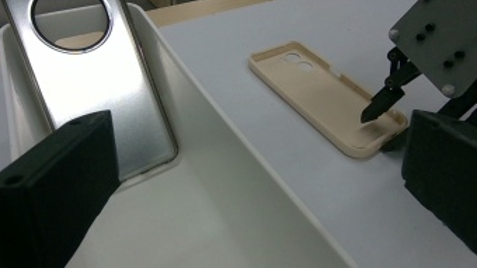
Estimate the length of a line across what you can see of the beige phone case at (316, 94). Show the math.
True span: about 17.0 cm
Opposite edges: (257, 53), (384, 141)
Apparent span = sqrt((384 - 257)^2 + (141 - 53)^2) = 155 px
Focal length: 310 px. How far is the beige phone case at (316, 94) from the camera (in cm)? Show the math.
Distance = focal length * true span / apparent span = 310 * 17.0 / 155 = 34.0 cm
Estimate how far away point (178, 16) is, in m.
0.488
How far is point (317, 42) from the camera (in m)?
0.411
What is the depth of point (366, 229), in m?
0.215
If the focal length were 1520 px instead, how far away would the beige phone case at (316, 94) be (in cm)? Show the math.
Distance = focal length * true span / apparent span = 1520 * 17.0 / 155 = 166.7 cm
